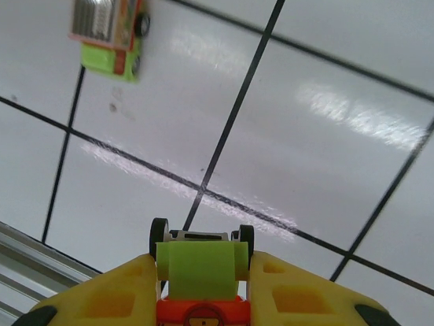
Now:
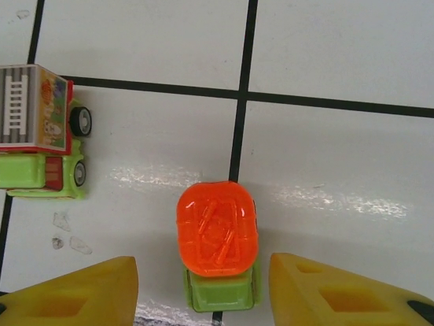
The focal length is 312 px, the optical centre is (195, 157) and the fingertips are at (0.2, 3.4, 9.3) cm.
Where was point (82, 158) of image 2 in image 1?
[138, 54]
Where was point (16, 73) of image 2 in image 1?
out of view
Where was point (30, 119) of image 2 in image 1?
[111, 26]
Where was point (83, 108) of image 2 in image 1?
[145, 14]
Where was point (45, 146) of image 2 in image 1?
[117, 45]
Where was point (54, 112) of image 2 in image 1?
[126, 20]
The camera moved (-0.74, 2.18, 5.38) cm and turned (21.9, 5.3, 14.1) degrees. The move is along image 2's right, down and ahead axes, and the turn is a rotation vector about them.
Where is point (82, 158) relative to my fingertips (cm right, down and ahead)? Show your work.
Same point in image 1: (138, 54)
Lens distortion: small
Corrected for the turn = (138, 54) rotated by (-21.9, -5.3, -14.1) degrees = (102, 195)
Shift in y = 195 − 158 = 37 px
Pixels from centre = 195 − 157 = 38 px
Depth = (focal length × move down − pixels from centre × move ahead) ÷ shift = (312 × 2.18 − 38 × 5.38) ÷ 37 = (680.16 − 204.44) ÷ 37 = 475.72 ÷ 37 = 12.9 cm
Right of the camera = (x − centre x) × depth ÷ focal length = (82 − 195) × 12.9 ÷ 312 = -4.7 cm
Down from the camera = (y − centre y) × depth ÷ focal length = (158 − 157) × 12.9 ÷ 312 = 0.0 cm
From the fingertips = (right, down, depth) − fingertips = (-4.7, 0.0, 12.9) − (0.2, 3.4, 9.3) = (-4.9, -3.4, 3.6) cm
Between the fingers? no
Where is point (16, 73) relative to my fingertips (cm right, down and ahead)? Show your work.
Same point in image 1: out of view, so can't triangulate
Depth by eye ≈ 10.5 cm
Right of the camera = (x − centre x) × depth ÷ focal length = (16 − 195) × 10.5 ÷ 312 = -6.0 cm
Down from the camera = (y − centre y) × depth ÷ focal length = (73 − 157) × 10.5 ÷ 312 = -2.8 cm
From the fingertips = (right, down, depth) − fingertips = (-6.0, -2.8, 10.5) − (0.2, 3.4, 9.3) = (-6.2, -6.2, 1.2) cm
Between the fingers? no
